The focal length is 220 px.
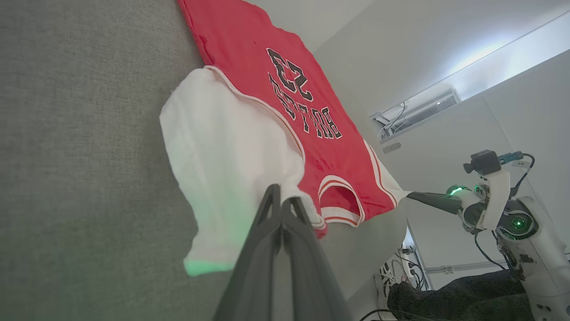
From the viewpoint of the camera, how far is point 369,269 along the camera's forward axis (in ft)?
1.252

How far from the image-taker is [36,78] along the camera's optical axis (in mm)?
126

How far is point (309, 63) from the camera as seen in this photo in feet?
1.393

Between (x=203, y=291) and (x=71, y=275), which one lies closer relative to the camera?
(x=71, y=275)

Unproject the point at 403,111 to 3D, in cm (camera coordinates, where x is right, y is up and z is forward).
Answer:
(81.7, 28.5, 147.7)

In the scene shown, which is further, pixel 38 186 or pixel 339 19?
pixel 339 19

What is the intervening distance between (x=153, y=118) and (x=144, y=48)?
0.067 m

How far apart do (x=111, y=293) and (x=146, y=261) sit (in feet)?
0.075

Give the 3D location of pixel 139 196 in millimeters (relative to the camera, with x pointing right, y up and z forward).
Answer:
(-96, -29, 146)

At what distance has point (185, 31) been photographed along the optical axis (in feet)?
0.736

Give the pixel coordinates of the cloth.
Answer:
(281, 201)

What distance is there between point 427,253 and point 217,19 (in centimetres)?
150.6

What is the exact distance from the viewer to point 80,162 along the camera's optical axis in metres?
0.129

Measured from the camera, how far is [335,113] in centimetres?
40.4

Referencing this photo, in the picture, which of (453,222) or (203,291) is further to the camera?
(453,222)

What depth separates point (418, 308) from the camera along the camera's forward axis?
2.316ft

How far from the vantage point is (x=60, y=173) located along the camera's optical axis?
12.1 cm

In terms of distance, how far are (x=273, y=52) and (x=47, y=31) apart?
0.827 ft
